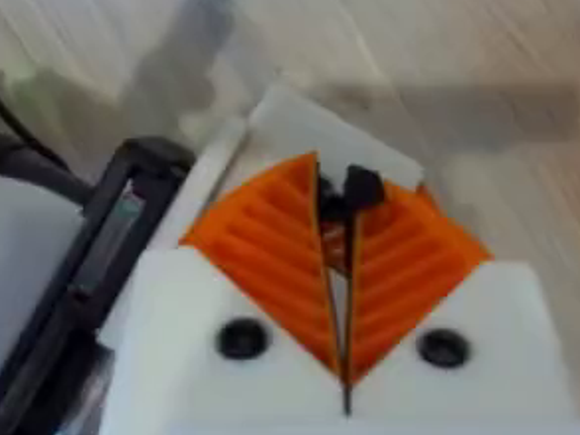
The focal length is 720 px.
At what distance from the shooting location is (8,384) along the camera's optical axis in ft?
0.66

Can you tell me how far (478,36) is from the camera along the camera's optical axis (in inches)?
14.56

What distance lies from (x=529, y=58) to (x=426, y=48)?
54 mm

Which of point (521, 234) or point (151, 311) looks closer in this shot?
point (151, 311)

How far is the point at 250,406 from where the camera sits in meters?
0.13

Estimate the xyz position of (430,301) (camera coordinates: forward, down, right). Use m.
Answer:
(0.153, 0.018, 0.030)

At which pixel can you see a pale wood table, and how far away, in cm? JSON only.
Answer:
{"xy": [519, 182], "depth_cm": 38.0}

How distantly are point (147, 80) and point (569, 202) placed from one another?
9.24 inches

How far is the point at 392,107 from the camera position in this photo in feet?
1.24

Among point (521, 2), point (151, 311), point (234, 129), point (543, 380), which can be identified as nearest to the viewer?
point (543, 380)

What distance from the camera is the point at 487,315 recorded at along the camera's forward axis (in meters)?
0.15

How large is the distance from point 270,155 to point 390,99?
183mm

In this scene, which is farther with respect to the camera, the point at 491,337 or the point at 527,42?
the point at 527,42

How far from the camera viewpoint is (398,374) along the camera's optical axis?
0.13m

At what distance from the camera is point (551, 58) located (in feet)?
1.21

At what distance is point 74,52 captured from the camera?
15.27 inches

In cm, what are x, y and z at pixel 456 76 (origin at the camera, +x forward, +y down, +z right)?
(37.4, -7.5, 8.8)

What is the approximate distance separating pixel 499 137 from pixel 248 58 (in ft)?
0.46
